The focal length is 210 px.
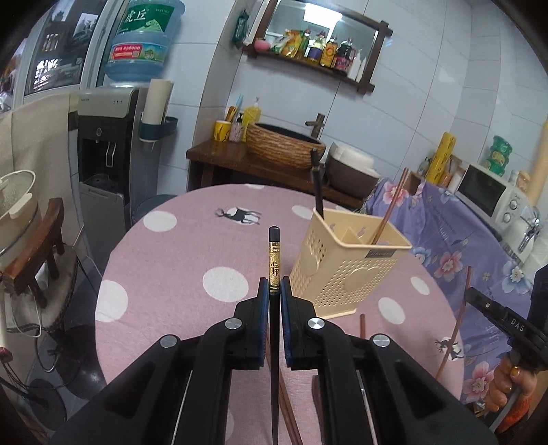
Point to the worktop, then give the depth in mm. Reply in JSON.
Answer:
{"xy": [178, 260], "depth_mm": 313}

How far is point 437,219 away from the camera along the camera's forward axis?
881 mm

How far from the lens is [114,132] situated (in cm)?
52.2

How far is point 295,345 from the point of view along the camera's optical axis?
0.223 feet

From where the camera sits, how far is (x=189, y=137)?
2.655 feet

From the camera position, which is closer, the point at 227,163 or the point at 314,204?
the point at 314,204

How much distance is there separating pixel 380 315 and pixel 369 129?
1153 mm

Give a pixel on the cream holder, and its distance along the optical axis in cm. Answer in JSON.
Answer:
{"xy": [346, 270], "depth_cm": 22.6}

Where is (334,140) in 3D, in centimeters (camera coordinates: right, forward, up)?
(36.2, 115.5, 54.3)

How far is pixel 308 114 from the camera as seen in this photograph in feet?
3.550

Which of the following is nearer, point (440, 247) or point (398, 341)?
point (398, 341)

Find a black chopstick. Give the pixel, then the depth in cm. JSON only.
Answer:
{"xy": [318, 192], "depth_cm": 23.2}

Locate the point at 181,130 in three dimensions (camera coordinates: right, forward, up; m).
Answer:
(-0.413, 0.788, 0.440)

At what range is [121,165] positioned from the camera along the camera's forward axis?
0.603 m

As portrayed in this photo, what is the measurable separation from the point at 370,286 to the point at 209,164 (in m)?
0.776

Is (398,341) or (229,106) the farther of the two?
(229,106)

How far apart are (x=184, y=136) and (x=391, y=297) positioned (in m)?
0.956

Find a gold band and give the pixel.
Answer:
[275,264]

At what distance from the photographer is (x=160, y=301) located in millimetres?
242

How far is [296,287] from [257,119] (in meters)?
1.077

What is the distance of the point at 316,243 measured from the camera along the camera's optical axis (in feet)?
0.768
